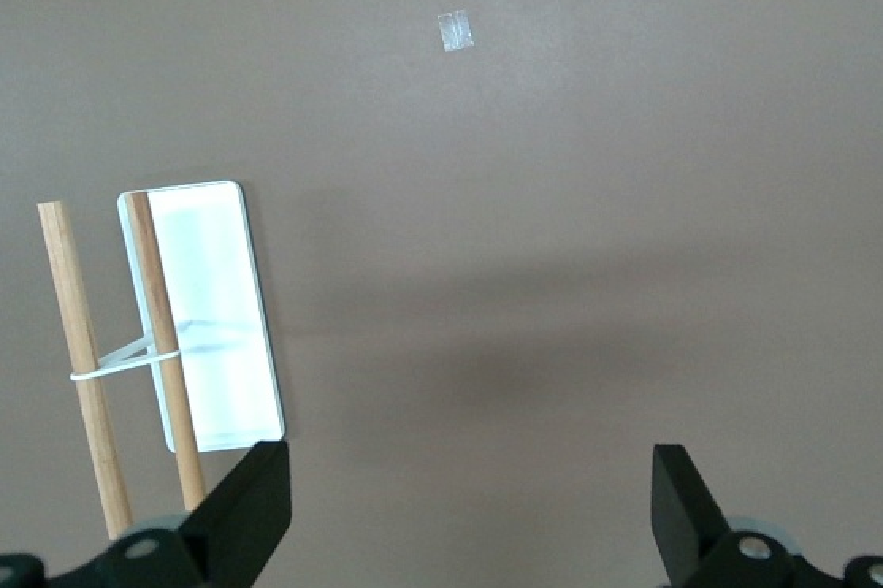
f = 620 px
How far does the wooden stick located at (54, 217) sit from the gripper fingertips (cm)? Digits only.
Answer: 37.2
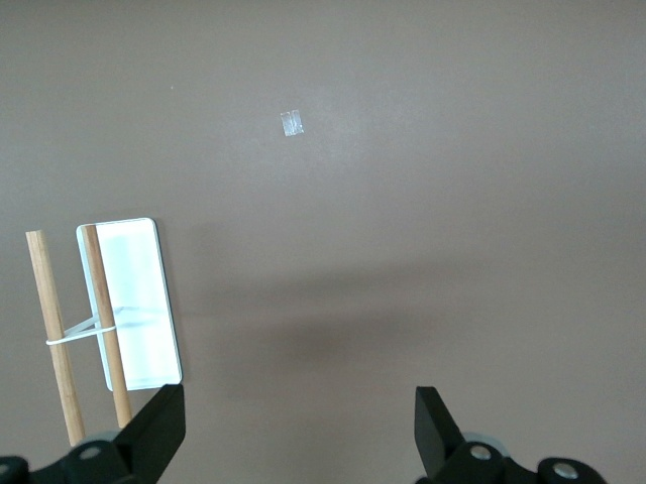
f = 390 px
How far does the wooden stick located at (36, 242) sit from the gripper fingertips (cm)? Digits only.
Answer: 37.1
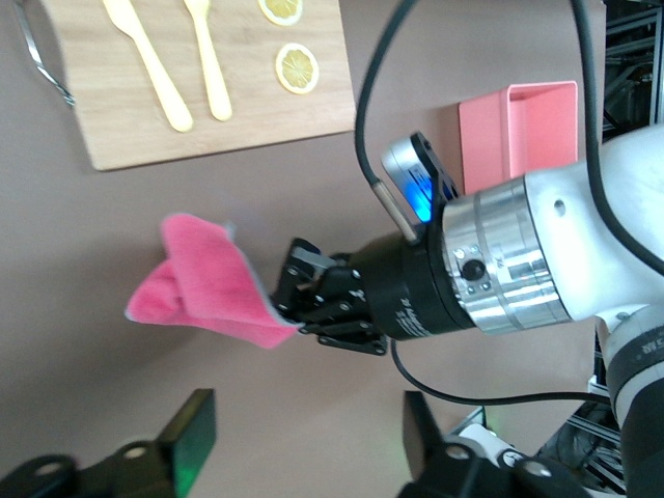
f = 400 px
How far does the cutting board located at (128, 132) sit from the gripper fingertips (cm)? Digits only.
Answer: 36.5
